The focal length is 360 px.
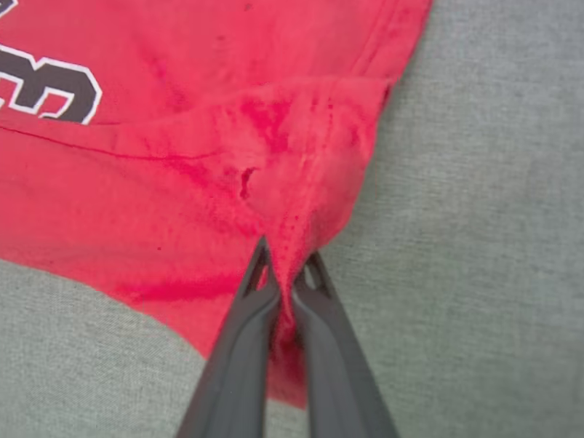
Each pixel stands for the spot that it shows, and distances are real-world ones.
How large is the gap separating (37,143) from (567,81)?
0.240m

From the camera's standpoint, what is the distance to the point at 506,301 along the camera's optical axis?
0.453 feet

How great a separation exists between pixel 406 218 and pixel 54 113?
175 millimetres

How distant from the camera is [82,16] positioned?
17.9 centimetres

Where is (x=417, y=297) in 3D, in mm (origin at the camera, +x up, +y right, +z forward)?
(-31, 50, 143)

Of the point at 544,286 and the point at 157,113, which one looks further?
the point at 157,113

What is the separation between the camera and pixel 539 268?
13.8 centimetres

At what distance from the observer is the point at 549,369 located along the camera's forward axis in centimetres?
13.4

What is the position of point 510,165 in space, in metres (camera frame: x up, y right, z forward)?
(0.021, 0.087, 0.143)

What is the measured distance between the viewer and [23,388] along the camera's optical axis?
17.2 centimetres

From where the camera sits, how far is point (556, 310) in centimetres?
13.6

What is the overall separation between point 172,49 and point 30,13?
90mm

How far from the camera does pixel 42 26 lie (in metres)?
0.181

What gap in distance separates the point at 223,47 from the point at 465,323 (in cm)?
15.9

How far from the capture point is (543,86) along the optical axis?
0.478 ft

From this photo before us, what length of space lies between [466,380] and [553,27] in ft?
0.493

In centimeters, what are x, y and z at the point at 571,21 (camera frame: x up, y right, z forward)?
(8.3, 11.8, 14.8)

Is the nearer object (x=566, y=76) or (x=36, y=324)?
(x=566, y=76)

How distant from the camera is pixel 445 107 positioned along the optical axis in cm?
14.9

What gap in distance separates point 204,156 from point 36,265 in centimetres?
10.3

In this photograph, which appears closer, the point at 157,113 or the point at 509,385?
the point at 509,385
